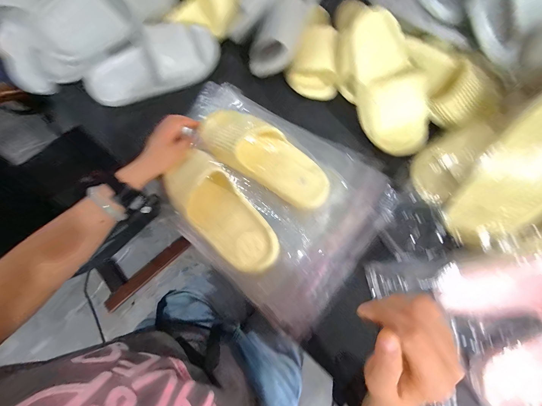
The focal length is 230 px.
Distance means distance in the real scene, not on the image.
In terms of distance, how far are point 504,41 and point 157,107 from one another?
63.3cm

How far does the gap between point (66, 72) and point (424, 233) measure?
2.506 feet

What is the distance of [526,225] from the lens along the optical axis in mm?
306

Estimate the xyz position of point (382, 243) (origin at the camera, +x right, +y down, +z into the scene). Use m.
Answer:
(0.184, 0.066, 0.373)

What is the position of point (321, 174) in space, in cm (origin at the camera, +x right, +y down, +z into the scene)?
(9.0, -5.1, 40.1)

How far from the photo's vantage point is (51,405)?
7.29 inches

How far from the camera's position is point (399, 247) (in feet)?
1.192

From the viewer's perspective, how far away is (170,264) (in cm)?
113.5

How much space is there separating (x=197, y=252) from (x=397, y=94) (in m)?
1.052

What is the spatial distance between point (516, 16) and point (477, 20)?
45 millimetres

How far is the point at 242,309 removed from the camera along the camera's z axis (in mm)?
506

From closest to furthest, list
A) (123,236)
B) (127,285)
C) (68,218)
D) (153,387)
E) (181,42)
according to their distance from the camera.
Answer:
1. (153,387)
2. (68,218)
3. (181,42)
4. (123,236)
5. (127,285)

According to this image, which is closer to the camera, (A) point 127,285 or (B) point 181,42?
(B) point 181,42

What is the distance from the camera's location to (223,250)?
36.2 cm

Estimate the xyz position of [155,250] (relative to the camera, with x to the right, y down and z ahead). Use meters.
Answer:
(-0.612, 0.251, 1.211)

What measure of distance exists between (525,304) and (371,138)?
1.036 ft

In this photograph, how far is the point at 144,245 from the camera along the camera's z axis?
1.189 meters

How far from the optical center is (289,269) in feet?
1.196

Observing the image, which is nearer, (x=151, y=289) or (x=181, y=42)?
(x=181, y=42)

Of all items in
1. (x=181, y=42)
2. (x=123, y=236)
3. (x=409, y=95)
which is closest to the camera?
(x=409, y=95)

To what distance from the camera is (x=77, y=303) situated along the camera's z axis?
1.121m

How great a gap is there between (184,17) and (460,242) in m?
0.682
